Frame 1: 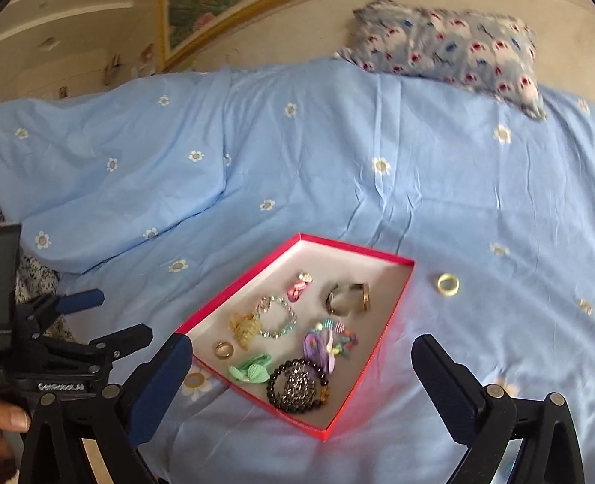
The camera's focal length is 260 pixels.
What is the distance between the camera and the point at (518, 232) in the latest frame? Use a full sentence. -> Looking through the camera, the point at (518, 232) in the latest frame is about 0.389 metres away.
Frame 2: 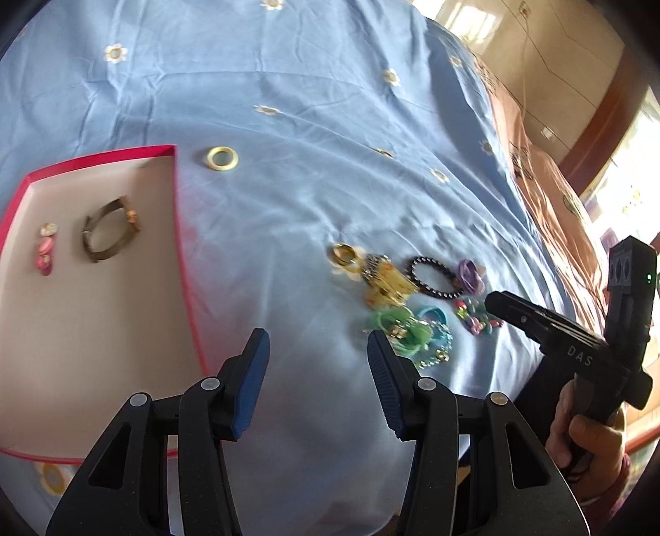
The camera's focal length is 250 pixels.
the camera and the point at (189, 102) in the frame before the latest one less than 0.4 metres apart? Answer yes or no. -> No
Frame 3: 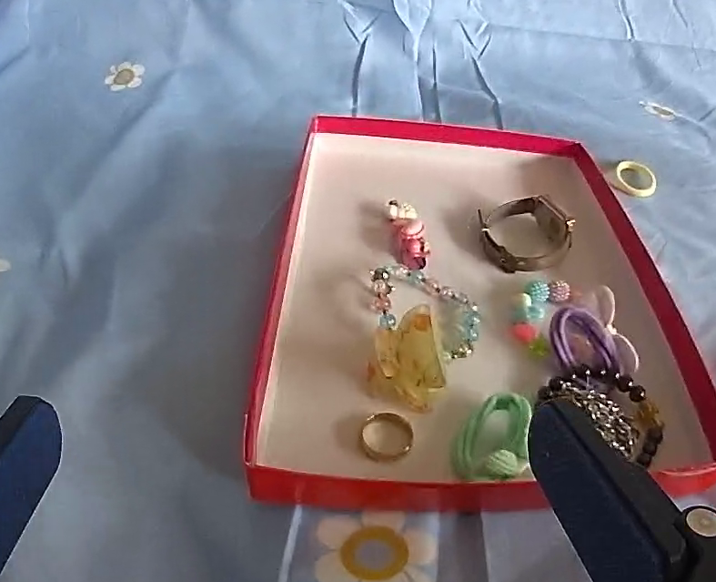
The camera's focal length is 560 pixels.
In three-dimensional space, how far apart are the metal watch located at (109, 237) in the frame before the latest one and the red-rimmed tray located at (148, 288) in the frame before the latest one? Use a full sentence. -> The direct distance between the metal watch located at (109, 237) in the frame before the latest one and the red-rimmed tray located at (148, 288) in the frame before the latest one works out to 0.070 metres.
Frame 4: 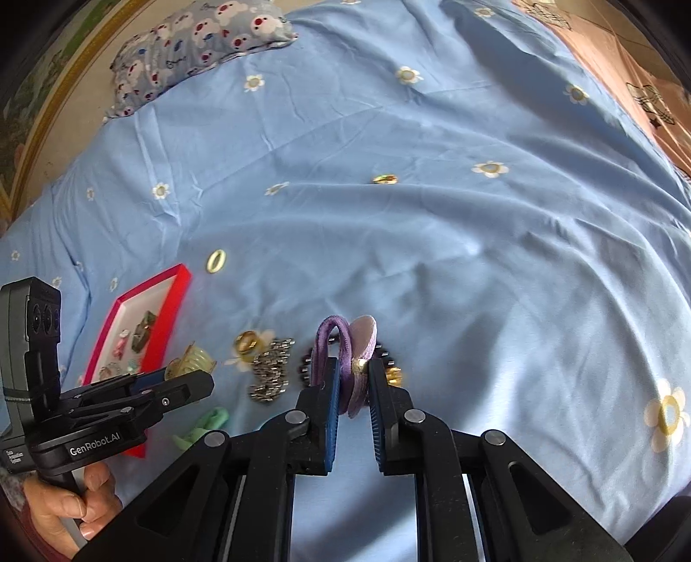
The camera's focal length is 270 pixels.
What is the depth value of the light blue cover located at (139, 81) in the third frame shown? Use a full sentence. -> The light blue cover located at (139, 81) in the third frame shown has a depth from the camera of 0.536 metres.
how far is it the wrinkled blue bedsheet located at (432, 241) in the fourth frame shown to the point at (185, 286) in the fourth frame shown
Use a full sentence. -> The distance of the wrinkled blue bedsheet located at (432, 241) in the fourth frame shown from the point at (185, 286) in the fourth frame shown is about 0.340 metres.
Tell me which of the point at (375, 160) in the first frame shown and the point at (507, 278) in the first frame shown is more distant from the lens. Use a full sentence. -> Between the point at (375, 160) in the first frame shown and the point at (507, 278) in the first frame shown, the more distant from the lens is the point at (375, 160) in the first frame shown.
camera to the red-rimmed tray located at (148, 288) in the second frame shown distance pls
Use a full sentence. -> The estimated depth of the red-rimmed tray located at (148, 288) in the second frame shown from the camera is 0.160 metres.
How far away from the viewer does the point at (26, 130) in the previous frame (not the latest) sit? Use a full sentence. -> Measured from the camera, the point at (26, 130) in the previous frame (not the latest) is 0.474 metres away.
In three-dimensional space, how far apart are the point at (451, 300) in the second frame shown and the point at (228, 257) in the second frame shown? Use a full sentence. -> The point at (228, 257) in the second frame shown lies at a distance from the point at (451, 300) in the second frame shown of about 0.224 metres.
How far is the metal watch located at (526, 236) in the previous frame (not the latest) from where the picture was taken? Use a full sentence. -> Measured from the camera, the metal watch located at (526, 236) in the previous frame (not the latest) is 0.347 metres away.
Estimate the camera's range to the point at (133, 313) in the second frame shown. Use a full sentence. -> The point at (133, 313) in the second frame shown sits 0.146 metres from the camera.
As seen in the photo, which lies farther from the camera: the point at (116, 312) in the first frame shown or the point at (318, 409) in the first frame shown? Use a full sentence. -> Checking the point at (116, 312) in the first frame shown against the point at (318, 409) in the first frame shown, the farther from the camera turns out to be the point at (116, 312) in the first frame shown.
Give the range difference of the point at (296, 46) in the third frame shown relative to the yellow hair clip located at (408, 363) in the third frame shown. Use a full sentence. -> Subtracting the depth of the yellow hair clip located at (408, 363) in the third frame shown from that of the point at (296, 46) in the third frame shown gives 0.312 metres.
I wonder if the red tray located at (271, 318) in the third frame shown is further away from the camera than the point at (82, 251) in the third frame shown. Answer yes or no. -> No
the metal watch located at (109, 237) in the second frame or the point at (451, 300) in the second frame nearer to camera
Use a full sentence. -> In the depth comparison of the metal watch located at (109, 237) in the second frame and the point at (451, 300) in the second frame, the closer one is the metal watch located at (109, 237) in the second frame.
